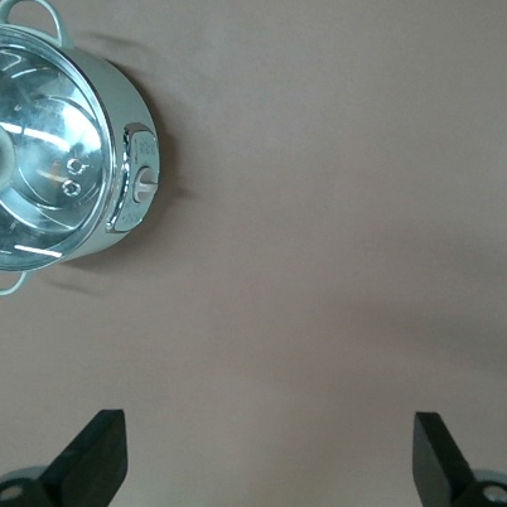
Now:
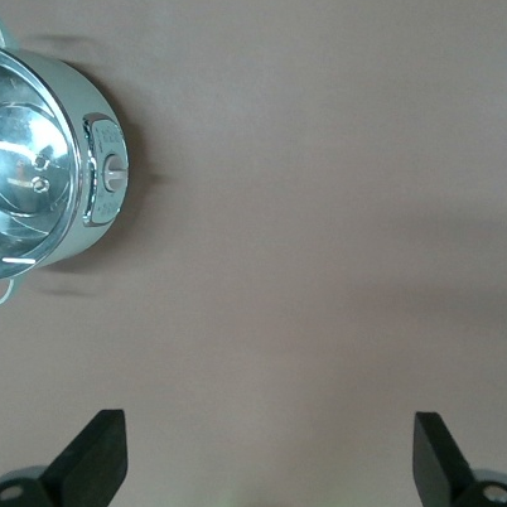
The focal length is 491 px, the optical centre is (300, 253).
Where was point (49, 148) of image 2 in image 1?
[82, 144]
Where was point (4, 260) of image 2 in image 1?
[21, 250]
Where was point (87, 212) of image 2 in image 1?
[112, 218]
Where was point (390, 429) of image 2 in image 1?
[368, 476]
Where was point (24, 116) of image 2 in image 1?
[64, 110]
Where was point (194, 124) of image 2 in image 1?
[230, 146]
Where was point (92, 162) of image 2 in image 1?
[126, 168]
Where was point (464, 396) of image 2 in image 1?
hidden
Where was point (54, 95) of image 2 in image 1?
[101, 102]
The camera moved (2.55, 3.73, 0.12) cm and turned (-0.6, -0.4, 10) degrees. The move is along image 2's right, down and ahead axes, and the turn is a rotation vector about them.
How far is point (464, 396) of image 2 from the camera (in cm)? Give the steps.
In image 1: hidden, so can't triangulate
Estimated depth: about 65.5 cm
